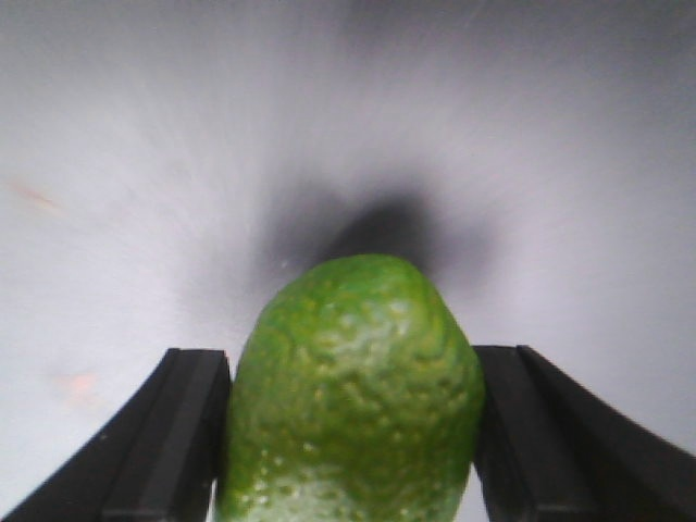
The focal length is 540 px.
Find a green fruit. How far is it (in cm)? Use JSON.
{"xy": [356, 402], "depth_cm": 9.1}
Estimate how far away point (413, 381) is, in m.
0.093
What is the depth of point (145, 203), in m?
0.165
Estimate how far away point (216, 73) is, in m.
0.156
